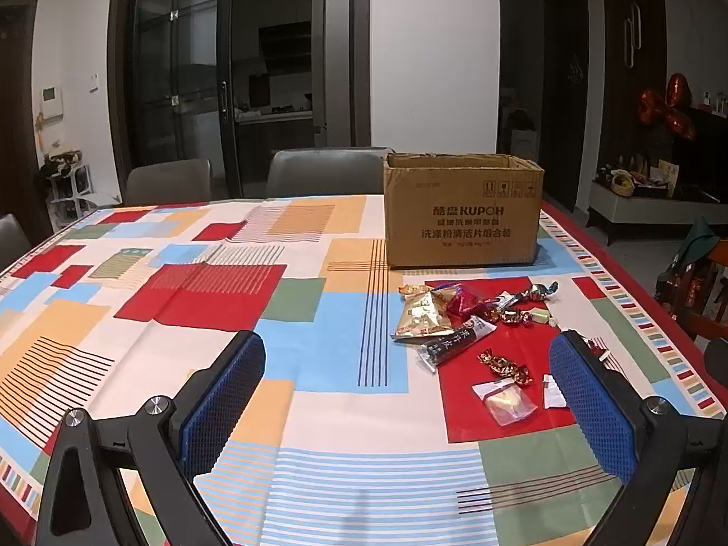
1. Tell me the distance from the viewpoint to the cardboard box seen at (453,209).
Approximately 485 mm.
2. the cardboard box seen at (453,209), width
Best guess: 230 mm.
